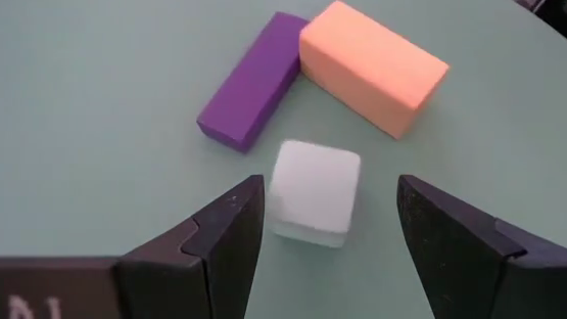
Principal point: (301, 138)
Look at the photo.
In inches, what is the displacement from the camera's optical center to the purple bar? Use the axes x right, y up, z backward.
[-0.9, 0.8, -5.9]

